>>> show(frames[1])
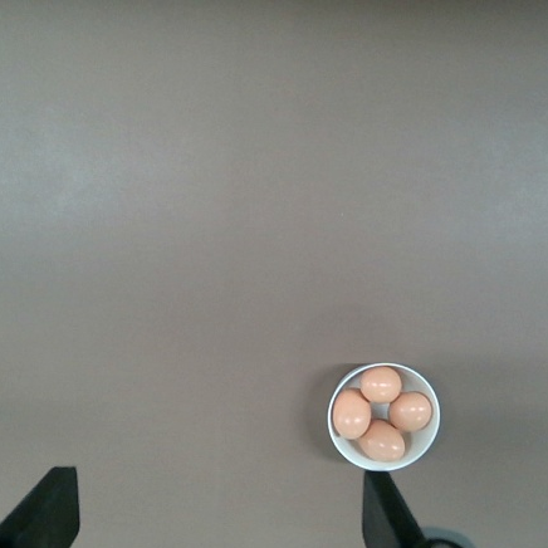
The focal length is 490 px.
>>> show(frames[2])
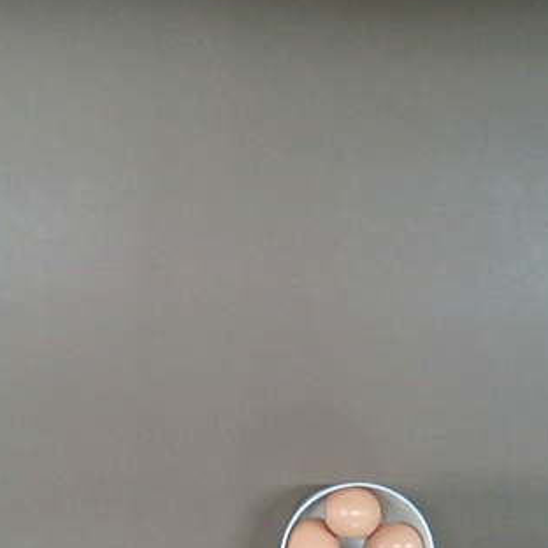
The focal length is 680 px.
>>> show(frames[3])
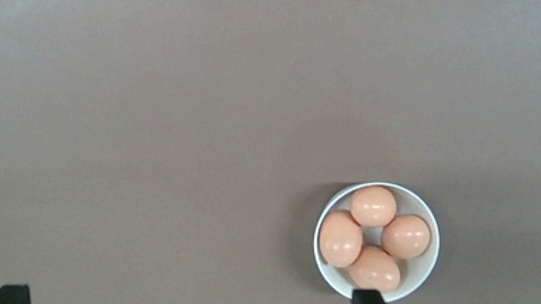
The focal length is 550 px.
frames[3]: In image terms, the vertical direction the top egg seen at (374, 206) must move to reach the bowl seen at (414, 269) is down.
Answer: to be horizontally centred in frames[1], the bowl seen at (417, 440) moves left.
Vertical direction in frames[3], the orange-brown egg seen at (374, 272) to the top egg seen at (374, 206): up.
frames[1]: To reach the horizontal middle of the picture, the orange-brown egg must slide left.
